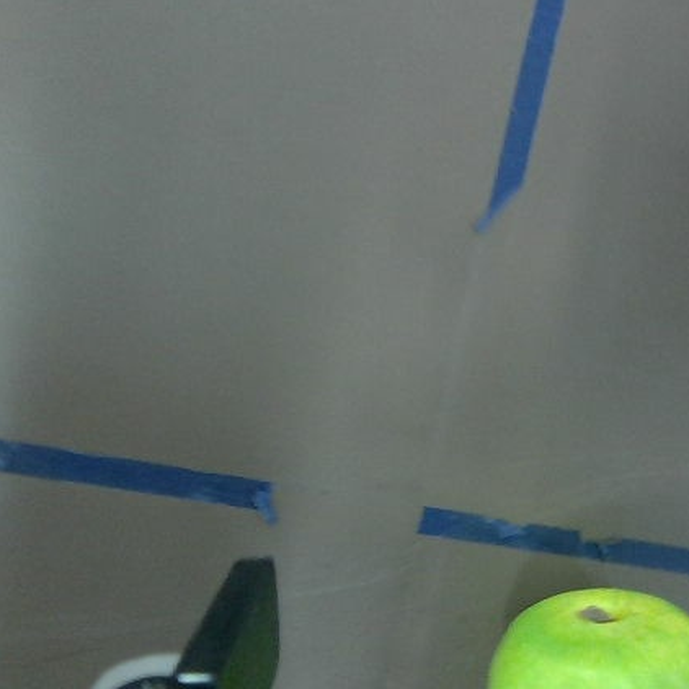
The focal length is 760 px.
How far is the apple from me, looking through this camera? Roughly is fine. About 26 cm.
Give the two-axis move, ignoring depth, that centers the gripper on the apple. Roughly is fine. 4 cm to the right, 7 cm down.
